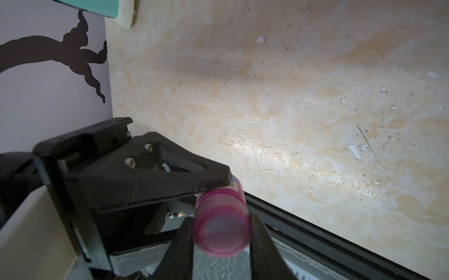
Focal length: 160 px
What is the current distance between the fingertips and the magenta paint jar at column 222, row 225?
0.9 cm.
